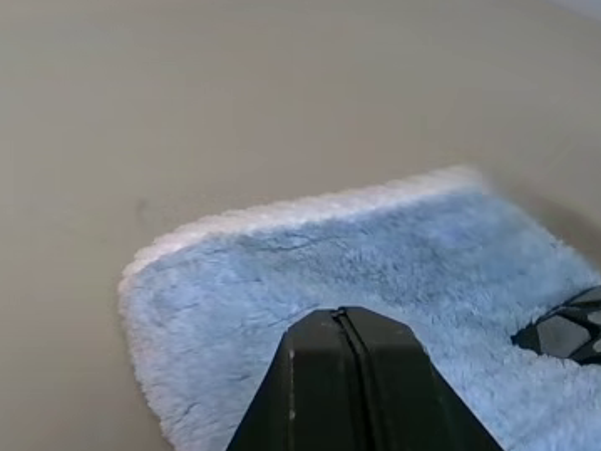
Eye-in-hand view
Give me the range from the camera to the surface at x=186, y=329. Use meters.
about 0.189 m

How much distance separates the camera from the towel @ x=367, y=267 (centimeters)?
about 20.9 cm

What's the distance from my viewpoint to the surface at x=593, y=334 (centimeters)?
about 20.7 cm

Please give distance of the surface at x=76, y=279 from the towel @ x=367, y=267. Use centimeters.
about 9.2 cm

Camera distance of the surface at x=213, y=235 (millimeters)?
about 215 mm

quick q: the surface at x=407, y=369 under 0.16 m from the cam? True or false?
true

